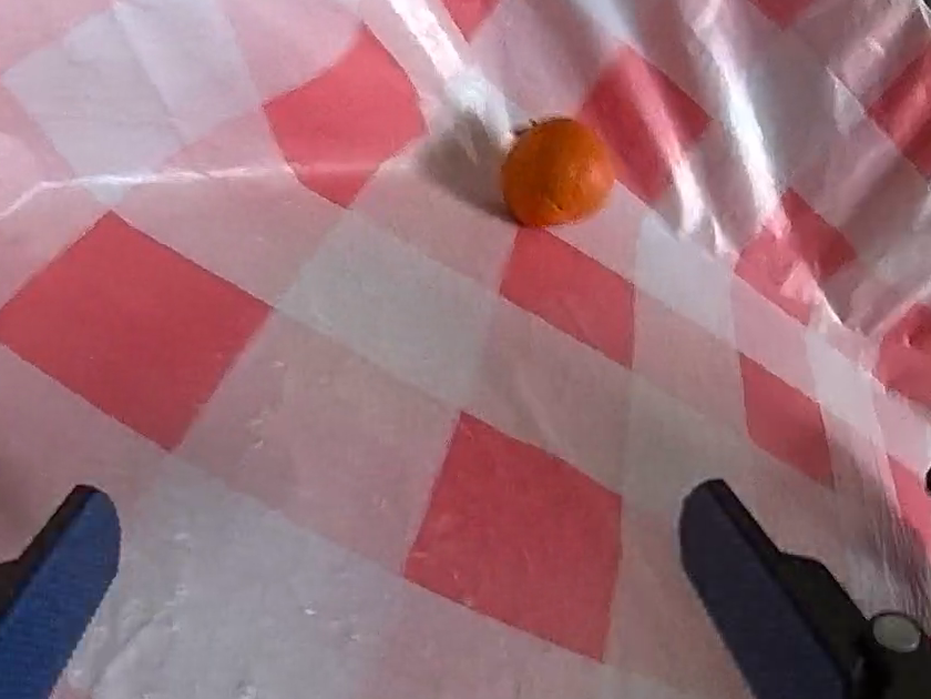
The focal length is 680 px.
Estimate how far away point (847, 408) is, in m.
0.29
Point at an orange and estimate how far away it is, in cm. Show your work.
Location: (555, 168)
Edge pixels: (543, 121), (568, 220)
Size in pixels = sqrt((568 - 543)**2 + (220 - 121)**2) = 102 px
Physical size ~ 3.8 cm
Depth = focal length * physical size / size in pixels = 680 * 3.8 / 102 = 25.3 cm
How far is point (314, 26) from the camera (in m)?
0.20
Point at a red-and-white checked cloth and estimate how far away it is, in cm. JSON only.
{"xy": [31, 7], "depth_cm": 12.9}
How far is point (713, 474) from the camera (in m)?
0.21
